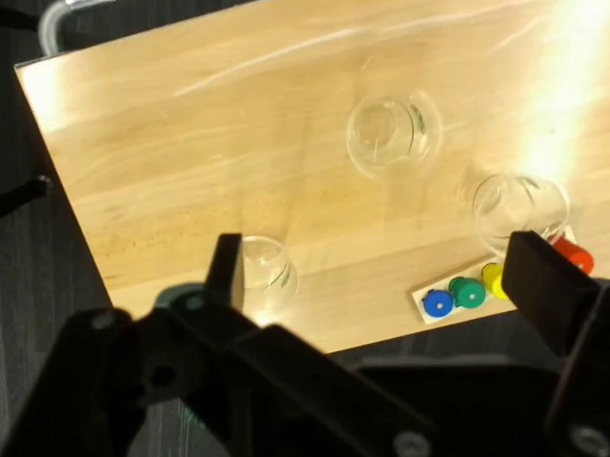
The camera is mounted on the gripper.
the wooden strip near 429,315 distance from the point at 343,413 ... 0.579 metres
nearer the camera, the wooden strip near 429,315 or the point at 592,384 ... the point at 592,384
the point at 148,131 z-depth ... 0.564 metres
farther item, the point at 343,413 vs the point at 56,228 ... the point at 56,228
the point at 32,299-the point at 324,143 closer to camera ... the point at 324,143
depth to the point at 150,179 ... 0.582 metres
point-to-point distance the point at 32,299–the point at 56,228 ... 0.270 metres
